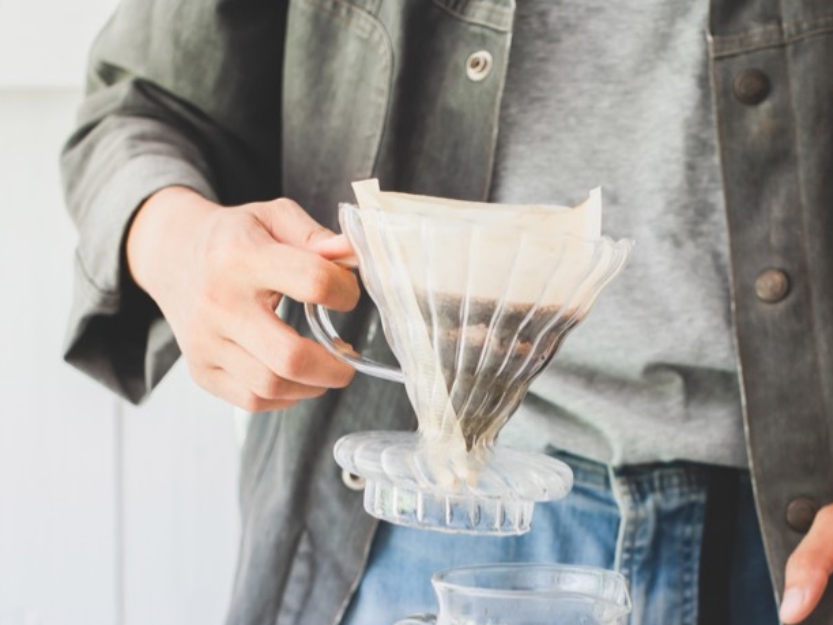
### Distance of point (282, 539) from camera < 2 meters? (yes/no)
yes

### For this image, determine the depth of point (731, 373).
1.110 meters

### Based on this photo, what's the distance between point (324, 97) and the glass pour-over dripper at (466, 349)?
0.303 meters

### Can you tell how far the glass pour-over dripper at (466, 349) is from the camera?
0.847 meters

